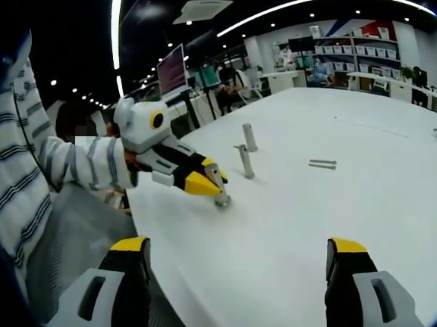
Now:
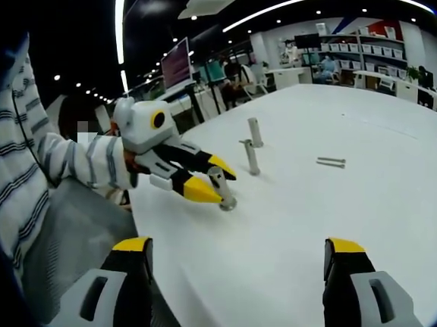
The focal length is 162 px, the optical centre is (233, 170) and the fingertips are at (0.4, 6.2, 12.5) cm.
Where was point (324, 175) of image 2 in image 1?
[318, 177]
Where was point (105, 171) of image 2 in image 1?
[107, 172]
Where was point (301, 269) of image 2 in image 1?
[297, 268]
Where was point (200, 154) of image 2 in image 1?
[195, 155]
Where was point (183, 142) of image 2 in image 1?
[179, 143]
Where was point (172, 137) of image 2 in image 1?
[169, 137]
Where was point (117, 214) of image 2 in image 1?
[117, 218]
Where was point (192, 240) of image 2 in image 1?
[190, 239]
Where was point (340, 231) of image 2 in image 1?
[337, 231]
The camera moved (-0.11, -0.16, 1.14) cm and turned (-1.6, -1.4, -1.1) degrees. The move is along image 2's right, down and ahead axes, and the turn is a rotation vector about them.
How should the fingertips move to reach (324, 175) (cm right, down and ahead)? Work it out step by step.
In image 1: (318, 177)
Lens distortion: too large to triangulate
Depth by eye ≈ 22.9 cm
Right of the camera ≈ 14.6 cm
Down from the camera ≈ 0.8 cm
From the fingertips = (right, down, depth) - fingertips = (14.6, 0.8, 22.9) - (0.4, 6.2, 12.5) = (14.2, -5.4, 10.4) cm
Between the fingers? no
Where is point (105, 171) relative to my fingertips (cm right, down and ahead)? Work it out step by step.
In image 1: (107, 172)
Lens distortion: too large to triangulate
Depth by eye ≈ 22.0 cm
Right of the camera ≈ -22.6 cm
Down from the camera ≈ 0.2 cm
From the fingertips = (right, down, depth) - fingertips = (-22.6, 0.2, 22.0) - (0.4, 6.2, 12.5) = (-23.0, -6.0, 9.5) cm
Between the fingers? no
